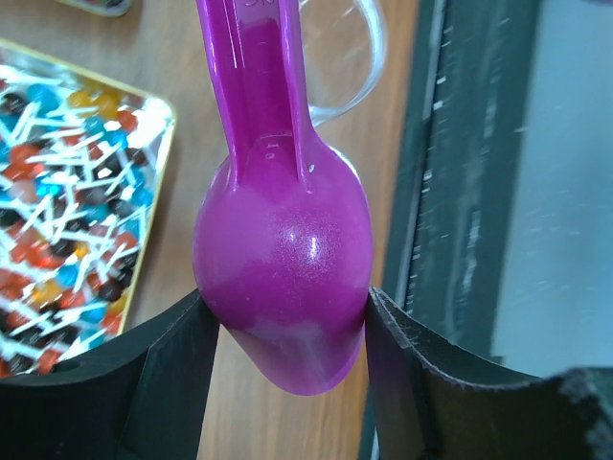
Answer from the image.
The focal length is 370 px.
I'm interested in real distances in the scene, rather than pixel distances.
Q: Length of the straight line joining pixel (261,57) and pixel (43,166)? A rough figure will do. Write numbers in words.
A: Eight inches
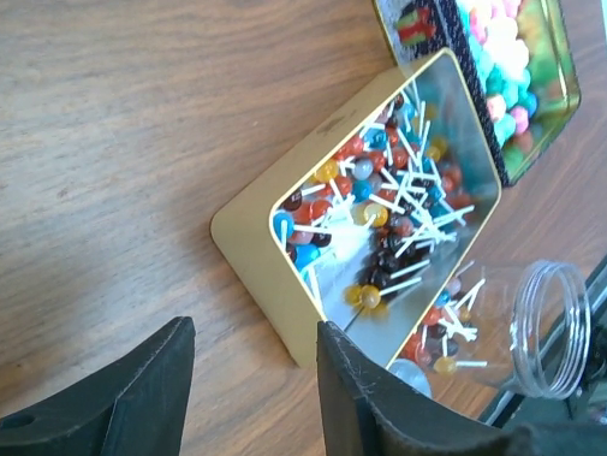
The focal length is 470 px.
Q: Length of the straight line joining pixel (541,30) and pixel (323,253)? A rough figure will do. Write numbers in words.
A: Twelve inches
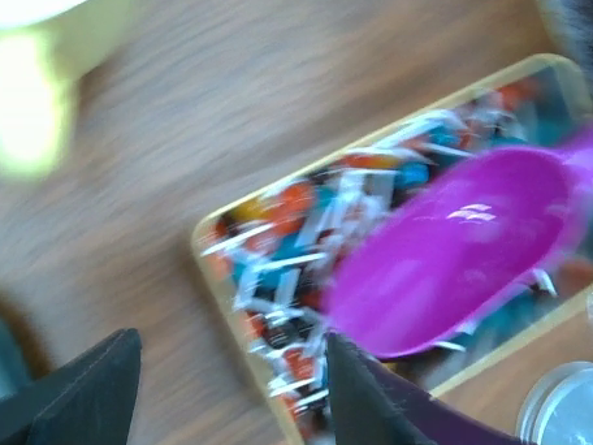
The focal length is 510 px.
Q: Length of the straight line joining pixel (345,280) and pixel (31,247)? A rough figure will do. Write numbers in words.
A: Six inches
